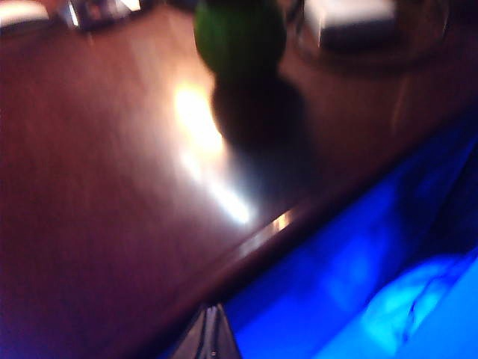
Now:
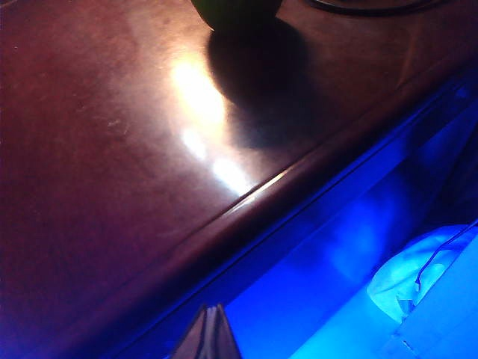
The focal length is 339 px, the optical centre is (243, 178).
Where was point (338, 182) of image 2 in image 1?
[334, 227]
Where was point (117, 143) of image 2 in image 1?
[125, 186]
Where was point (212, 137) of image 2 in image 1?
[215, 181]
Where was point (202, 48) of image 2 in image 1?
[207, 95]
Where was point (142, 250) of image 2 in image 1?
[147, 292]
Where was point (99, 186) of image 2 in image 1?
[107, 228]
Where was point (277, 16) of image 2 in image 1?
[276, 66]
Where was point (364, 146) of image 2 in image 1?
[357, 192]
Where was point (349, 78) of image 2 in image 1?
[343, 128]
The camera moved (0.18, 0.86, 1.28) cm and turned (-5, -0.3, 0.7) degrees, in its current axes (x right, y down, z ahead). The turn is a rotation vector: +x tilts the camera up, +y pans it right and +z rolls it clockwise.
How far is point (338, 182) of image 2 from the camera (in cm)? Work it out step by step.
Same point in image 1: (334, 227)
Lens distortion: small
Corrected for the turn = (334, 227) rotated by (5, 0.3, -0.7) degrees = (336, 196)
Parallax in y = 196 - 182 = 14 px
Pixels from centre = 196 - 178 = 18 px
Depth = (focal length * move down - pixels from centre * move ahead) / parallax = (339 * 0.86 - 18 * 1.28) / 14 = (291.54 - 23.04) / 14 = 268.5 / 14 = 19.2 cm
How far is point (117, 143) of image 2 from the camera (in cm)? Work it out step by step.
Same point in image 1: (125, 186)
Lens distortion: small
Corrected for the turn = (125, 186) rotated by (5, 0.3, -0.7) degrees = (127, 158)
Parallax in y = 158 - 143 = 15 px
Pixels from centre = 158 - 178 = -20 px
Depth = (focal length * move down - pixels from centre * move ahead) / parallax = (339 * 0.86 - (-20) * 1.28) / 15 = (291.54 - (-25.6)) / 15 = 317.14 / 15 = 21.1 cm
